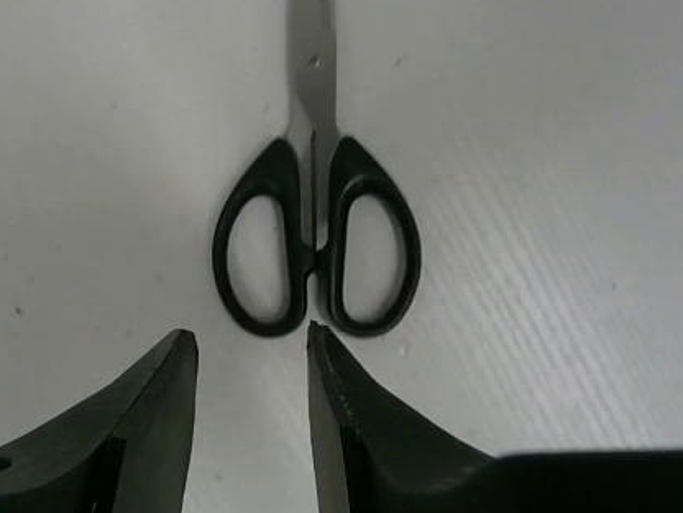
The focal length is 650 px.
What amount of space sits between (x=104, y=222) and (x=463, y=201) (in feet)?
0.376

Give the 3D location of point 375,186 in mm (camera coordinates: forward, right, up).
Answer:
(202, 10, 21)

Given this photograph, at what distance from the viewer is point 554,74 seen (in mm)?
208

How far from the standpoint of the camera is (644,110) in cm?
20.9

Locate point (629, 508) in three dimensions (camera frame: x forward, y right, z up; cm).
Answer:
(3.3, 1.4, -1.2)

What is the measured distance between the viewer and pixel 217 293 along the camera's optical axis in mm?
204

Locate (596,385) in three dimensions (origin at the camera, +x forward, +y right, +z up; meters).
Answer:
(0.209, 0.079, -0.040)

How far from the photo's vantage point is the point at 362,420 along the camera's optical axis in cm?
9.1

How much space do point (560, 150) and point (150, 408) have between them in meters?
0.160

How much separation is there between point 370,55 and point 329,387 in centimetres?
13.2

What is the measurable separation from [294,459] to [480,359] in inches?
2.61

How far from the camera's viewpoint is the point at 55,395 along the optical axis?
20.3cm

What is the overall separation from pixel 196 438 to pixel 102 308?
2.03 inches

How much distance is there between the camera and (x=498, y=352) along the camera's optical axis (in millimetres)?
208

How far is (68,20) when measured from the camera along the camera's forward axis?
0.202 metres

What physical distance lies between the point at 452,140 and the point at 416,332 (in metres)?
0.061

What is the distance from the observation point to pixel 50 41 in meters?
0.202

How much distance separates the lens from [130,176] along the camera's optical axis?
0.667ft
